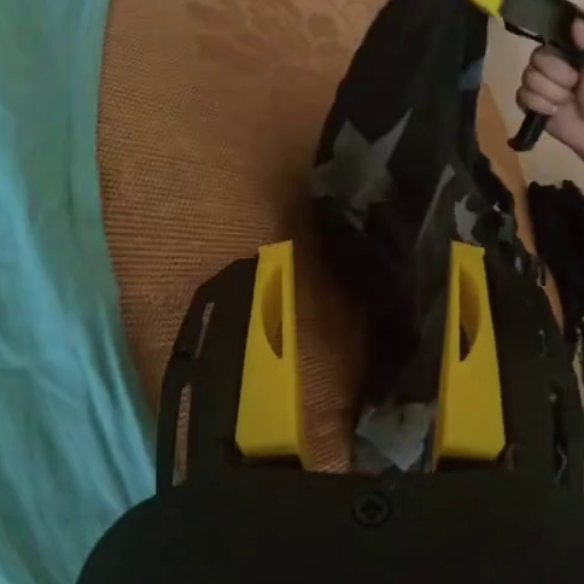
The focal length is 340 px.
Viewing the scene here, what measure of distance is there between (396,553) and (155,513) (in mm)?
43

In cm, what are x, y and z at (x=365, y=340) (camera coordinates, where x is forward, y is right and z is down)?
(20.0, 4.3, 3.0)

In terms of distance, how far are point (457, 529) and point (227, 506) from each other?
3.9cm

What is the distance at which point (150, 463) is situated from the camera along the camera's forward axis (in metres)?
0.11

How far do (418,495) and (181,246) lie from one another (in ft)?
0.41

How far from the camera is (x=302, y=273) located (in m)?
0.18

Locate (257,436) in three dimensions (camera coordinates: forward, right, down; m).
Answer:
(0.072, -0.008, 0.031)

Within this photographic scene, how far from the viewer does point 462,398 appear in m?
0.07

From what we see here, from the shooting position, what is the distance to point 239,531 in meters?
0.05

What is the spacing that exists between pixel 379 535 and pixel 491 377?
1.77 inches

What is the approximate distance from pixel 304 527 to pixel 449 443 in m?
0.03

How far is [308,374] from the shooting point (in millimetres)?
169

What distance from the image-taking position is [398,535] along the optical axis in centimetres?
4.6

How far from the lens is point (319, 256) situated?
191 mm

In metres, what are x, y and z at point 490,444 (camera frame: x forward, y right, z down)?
(0.059, 0.039, 0.033)

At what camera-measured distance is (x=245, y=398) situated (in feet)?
0.26

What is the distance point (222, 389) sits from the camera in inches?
3.22
